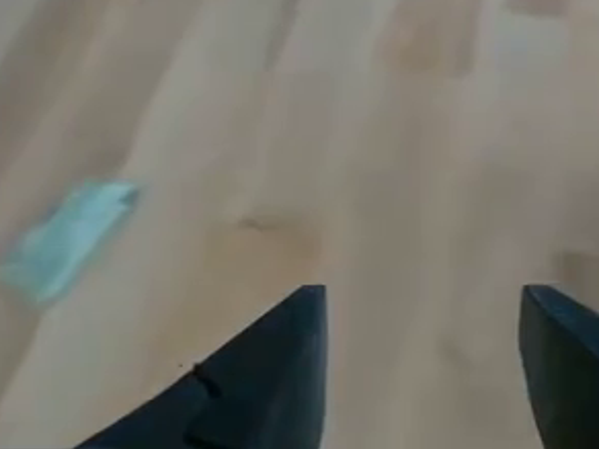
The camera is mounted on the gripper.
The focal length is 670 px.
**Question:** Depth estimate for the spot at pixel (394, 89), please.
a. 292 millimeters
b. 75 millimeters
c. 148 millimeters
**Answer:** a. 292 millimeters

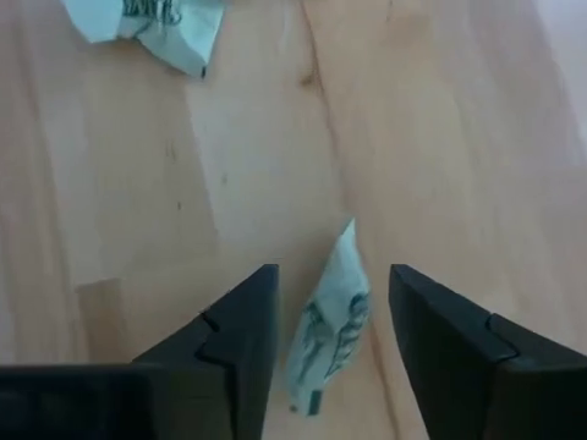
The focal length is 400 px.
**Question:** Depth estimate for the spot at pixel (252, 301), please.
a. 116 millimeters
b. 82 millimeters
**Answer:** b. 82 millimeters

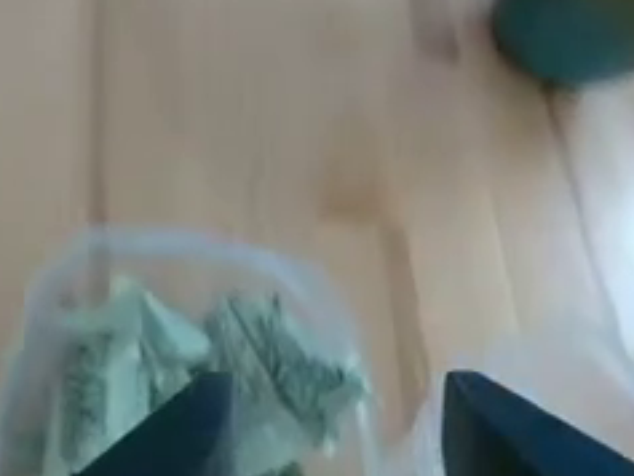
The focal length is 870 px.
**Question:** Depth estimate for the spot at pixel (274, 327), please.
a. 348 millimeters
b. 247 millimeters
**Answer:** b. 247 millimeters

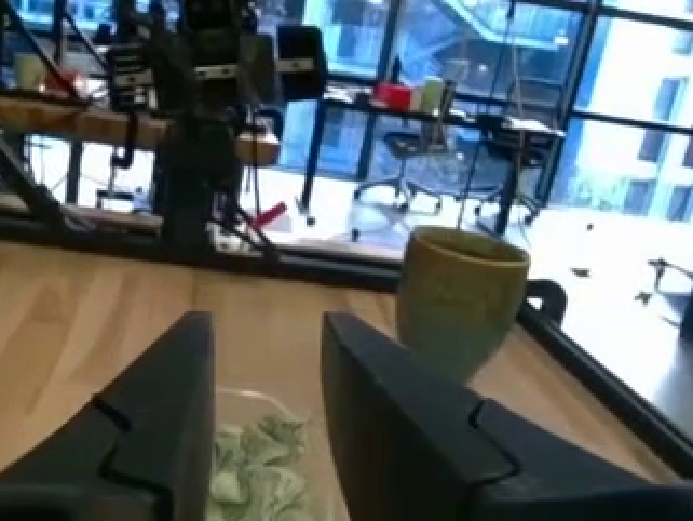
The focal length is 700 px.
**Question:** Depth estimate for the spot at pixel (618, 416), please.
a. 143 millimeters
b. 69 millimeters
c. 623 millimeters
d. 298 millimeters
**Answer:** c. 623 millimeters

